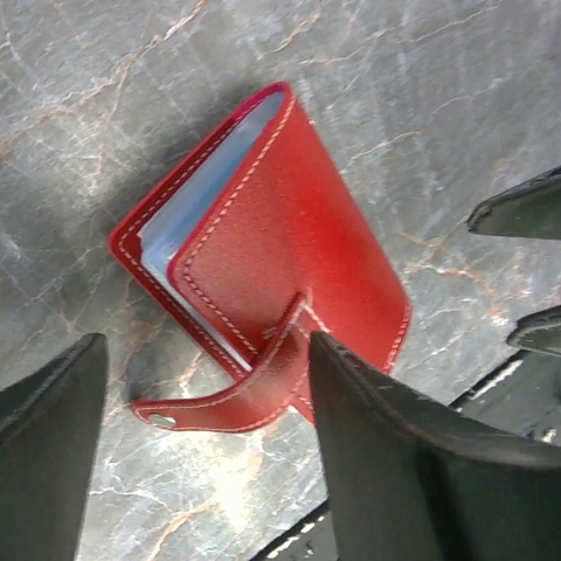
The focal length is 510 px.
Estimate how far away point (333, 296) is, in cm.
16.3
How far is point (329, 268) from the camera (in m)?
0.160
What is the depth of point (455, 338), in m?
0.264
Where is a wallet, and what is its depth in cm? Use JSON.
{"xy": [243, 242], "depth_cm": 13.8}
